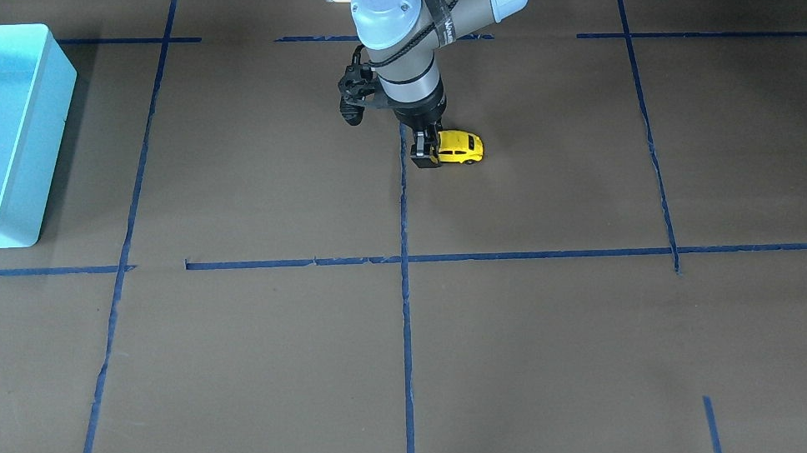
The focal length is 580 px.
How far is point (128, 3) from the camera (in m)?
1.004
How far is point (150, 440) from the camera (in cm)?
72.4
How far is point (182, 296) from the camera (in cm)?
80.3
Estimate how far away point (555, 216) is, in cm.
87.3
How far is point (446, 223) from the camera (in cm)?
85.6
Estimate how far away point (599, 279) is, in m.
0.838
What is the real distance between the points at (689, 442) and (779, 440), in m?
0.123
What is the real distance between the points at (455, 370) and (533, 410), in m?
0.114
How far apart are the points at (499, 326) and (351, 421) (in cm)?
23.3
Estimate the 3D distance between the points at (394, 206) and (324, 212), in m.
0.104
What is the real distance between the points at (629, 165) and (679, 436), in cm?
39.8
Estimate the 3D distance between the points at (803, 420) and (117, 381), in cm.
90.6
